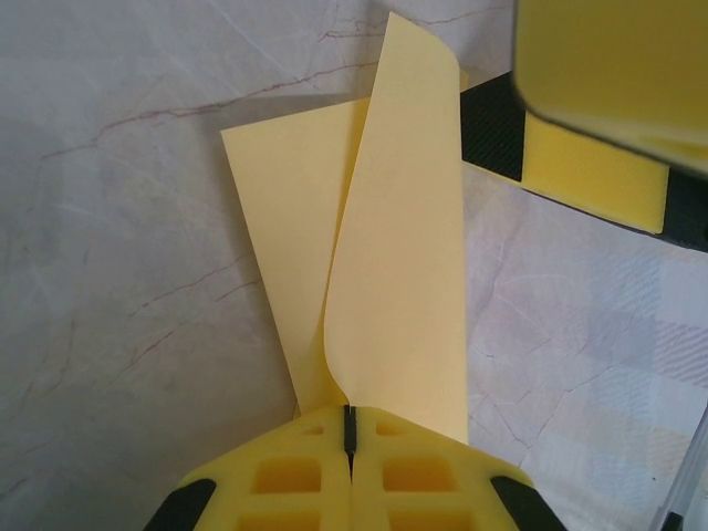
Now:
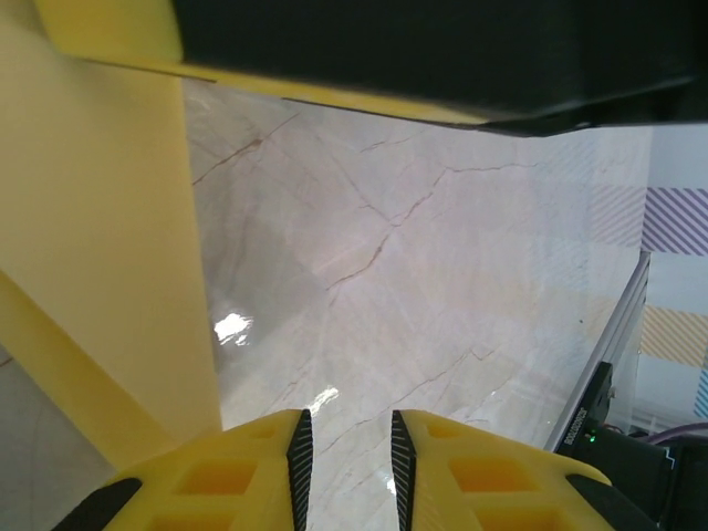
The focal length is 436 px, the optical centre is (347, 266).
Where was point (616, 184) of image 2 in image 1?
[687, 345]
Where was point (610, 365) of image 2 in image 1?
[680, 516]
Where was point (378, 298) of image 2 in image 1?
hidden
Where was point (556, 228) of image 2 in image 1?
[637, 403]
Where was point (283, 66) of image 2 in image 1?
moved
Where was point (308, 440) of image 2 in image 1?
on the gripper
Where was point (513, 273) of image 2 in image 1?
[602, 453]
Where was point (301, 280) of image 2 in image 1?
hidden
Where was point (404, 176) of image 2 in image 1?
[538, 408]
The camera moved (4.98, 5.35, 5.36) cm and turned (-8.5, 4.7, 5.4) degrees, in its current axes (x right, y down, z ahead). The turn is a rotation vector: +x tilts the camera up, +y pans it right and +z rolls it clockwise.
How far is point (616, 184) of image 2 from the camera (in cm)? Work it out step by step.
In image 1: (687, 345)
Lens distortion: small
Corrected for the turn = (687, 345) rotated by (8.5, -4.7, -5.4) degrees = (632, 249)
Parallax in y = 249 - 184 = 65 px
Pixels from centre = 249 - 266 = -17 px
Depth = (focal length · move down - pixels from centre · move ahead) / parallax = (436 · 5.35 - (-17) · 5.36) / 65 = (2332.6 - (-91.12)) / 65 = 2423.72 / 65 = 37.3 cm
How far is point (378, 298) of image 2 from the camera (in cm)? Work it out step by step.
In image 1: hidden, so can't triangulate
Depth by eye ≈ 13.9 cm
